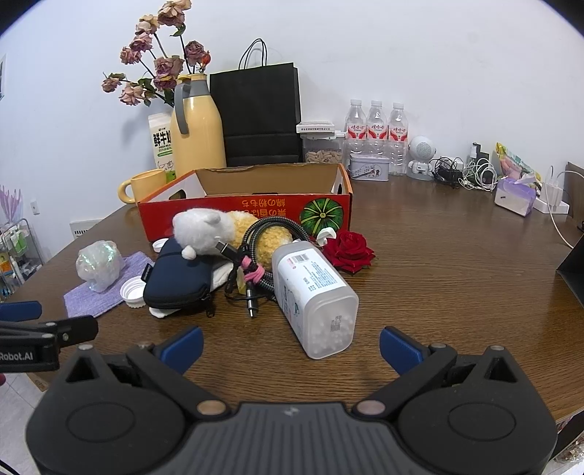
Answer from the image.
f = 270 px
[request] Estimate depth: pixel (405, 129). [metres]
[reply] 0.666 metres.
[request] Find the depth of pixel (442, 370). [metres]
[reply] 0.071 metres.
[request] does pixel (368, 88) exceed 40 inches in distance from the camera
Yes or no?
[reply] No.
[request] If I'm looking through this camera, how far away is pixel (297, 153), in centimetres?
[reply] 69.5 centimetres.
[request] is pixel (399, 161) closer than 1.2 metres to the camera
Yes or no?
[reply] Yes.
